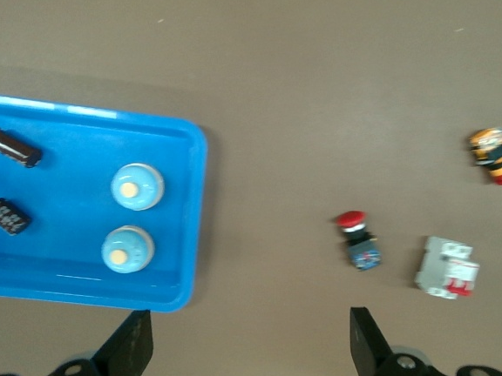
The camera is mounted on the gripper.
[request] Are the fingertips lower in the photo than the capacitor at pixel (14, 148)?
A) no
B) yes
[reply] B
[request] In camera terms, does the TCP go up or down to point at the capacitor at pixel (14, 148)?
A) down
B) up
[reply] B
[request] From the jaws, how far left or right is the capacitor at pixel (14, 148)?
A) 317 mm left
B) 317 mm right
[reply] A
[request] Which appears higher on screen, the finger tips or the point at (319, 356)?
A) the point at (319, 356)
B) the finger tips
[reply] B
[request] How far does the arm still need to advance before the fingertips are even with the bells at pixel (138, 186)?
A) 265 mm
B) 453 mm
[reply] A
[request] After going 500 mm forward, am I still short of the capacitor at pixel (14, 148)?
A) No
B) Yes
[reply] A
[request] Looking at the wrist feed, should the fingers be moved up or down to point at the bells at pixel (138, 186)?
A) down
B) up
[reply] B
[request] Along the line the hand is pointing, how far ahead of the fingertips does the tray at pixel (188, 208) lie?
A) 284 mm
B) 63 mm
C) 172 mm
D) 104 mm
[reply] A
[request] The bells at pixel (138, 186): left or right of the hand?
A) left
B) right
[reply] A
